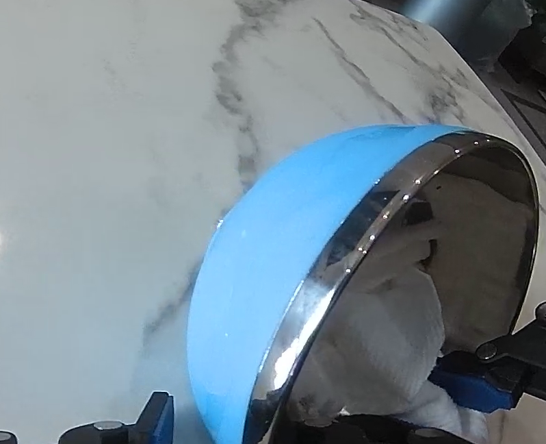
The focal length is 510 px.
deeper of the point at (272,85) and the point at (173,94)	the point at (272,85)
camera-nearest of the point at (70,298) and the point at (289,131)	the point at (70,298)
3D dist the point at (272,85) to the point at (70,298)	20.3 cm
the point at (191,66) observed depth	29.5 cm
the point at (531,362) camera distance	14.4 cm
true distance the point at (531,362) to the point at (191,66)	24.2 cm
